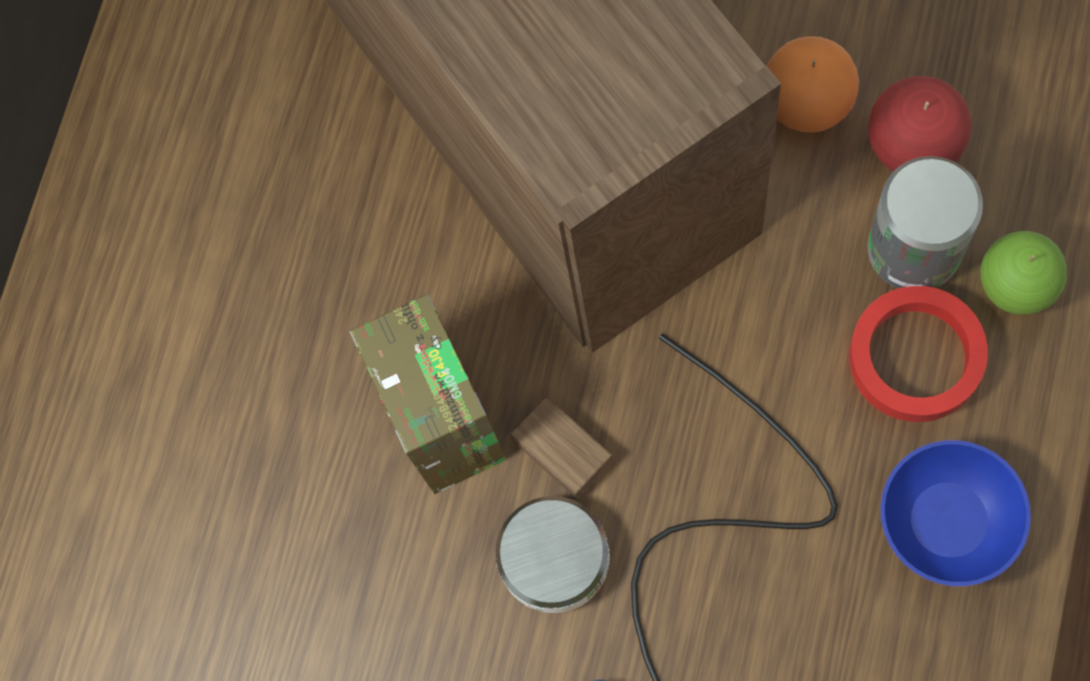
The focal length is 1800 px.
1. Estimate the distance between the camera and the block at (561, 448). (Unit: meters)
1.38 meters
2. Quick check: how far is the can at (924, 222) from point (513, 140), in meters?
0.34 meters
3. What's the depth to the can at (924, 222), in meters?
1.32 meters
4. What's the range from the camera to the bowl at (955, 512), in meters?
1.37 meters
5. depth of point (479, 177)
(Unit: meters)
1.35 meters
